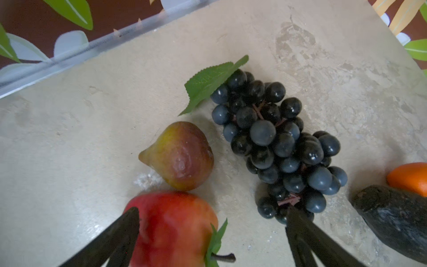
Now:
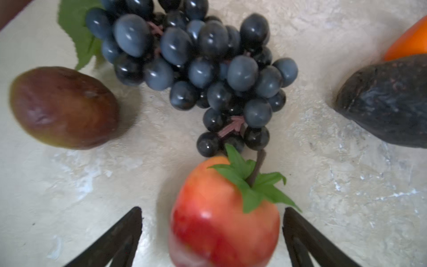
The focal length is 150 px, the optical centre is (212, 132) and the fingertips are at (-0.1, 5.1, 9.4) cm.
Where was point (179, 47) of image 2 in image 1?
[287, 148]
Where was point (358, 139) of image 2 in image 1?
[361, 230]
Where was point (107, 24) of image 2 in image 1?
[226, 96]
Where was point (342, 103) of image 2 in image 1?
[361, 205]
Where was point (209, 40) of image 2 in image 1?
[313, 157]
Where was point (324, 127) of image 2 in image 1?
[341, 214]
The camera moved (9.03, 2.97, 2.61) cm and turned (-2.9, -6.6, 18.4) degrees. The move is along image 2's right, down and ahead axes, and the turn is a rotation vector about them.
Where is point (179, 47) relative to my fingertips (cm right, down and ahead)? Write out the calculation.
In image 1: (287, 148)
Lens distortion: small
Corrected for the turn = (287, 148) rotated by (2.9, 6.6, -18.4) degrees = (310, 112)
Disparity in x = 310 - 179 = 131 px
Pixels from centre = 310 - 212 = 98 px
Depth = (focal length × move right - pixels from centre × move ahead) / disparity = (150 × 9.03 - 98 × 2.61) / 131 = (1354.5 - 255.78) / 131 = 1098.72 / 131 = 8.4 cm
Right of the camera ≈ -1.8 cm
Down from the camera ≈ -4.4 cm
From the fingertips = (right, down, depth) - fingertips = (-1.8, -4.4, 8.4) - (-0.1, 5.1, 9.4) = (-1.7, -9.5, -1.0) cm
Would the fingertips close on that exact spot? no
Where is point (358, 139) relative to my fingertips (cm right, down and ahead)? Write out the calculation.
In image 1: (361, 230)
Lens distortion: small
Corrected for the turn = (361, 230) rotated by (2.9, 6.6, -18.4) degrees = (422, 173)
Disparity in x = 422 - 358 = 64 px
Pixels from centre = 422 - 212 = 210 px
Depth = (focal length × move right - pixels from centre × move ahead) / disparity = (150 × 9.03 - 210 × 2.61) / 64 = (1354.5 - 548.1) / 64 = 806.4 / 64 = 12.6 cm
Right of the camera = (x - centre x) × depth / focal length = (358 - 212) × 12.6 / 150 = 12.3 cm
Down from the camera = (y - centre y) × depth / focal length = (139 - 132) × 12.6 / 150 = 0.6 cm
From the fingertips = (right, down, depth) - fingertips = (12.3, 0.6, 12.6) - (-0.1, 5.1, 9.4) = (12.4, -4.5, 3.2) cm
Would the fingertips close on that exact spot? no
